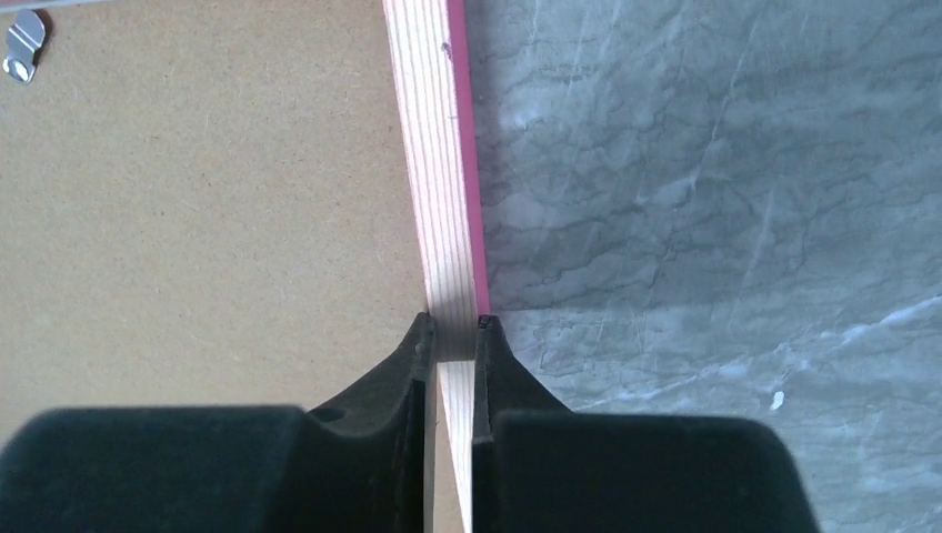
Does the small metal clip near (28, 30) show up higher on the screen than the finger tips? yes
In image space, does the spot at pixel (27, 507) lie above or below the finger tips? below
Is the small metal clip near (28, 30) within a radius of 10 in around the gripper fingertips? yes
